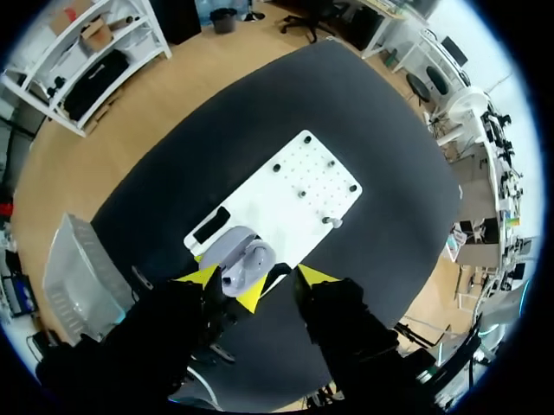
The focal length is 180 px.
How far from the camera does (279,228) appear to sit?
0.959 ft

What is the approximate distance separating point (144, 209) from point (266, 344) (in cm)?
34.1

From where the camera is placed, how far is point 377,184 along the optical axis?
320mm

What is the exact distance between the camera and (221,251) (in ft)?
0.404

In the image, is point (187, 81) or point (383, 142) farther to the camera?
point (187, 81)

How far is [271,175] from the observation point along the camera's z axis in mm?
302

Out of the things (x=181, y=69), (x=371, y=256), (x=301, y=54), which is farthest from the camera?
(x=181, y=69)

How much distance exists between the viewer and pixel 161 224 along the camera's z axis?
287 millimetres

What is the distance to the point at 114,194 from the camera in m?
0.286

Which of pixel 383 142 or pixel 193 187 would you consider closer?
pixel 193 187

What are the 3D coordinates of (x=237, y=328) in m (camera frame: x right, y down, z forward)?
(-0.050, 0.230, 0.271)

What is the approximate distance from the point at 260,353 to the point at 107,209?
426mm

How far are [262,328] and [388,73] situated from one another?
2.427 metres

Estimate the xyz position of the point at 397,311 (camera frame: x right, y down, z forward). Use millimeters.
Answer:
(317, 263, 292)

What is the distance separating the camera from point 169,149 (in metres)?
0.305

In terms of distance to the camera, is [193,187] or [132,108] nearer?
[193,187]

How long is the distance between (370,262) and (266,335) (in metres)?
0.243

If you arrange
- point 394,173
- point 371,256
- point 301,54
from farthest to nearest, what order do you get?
point 301,54 > point 394,173 > point 371,256

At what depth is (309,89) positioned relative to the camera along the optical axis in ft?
1.105

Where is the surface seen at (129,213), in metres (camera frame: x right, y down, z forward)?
(-0.264, 0.021, 0.285)

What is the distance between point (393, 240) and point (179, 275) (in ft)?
1.384

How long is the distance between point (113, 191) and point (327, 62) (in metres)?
0.593

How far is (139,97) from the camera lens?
1.093m
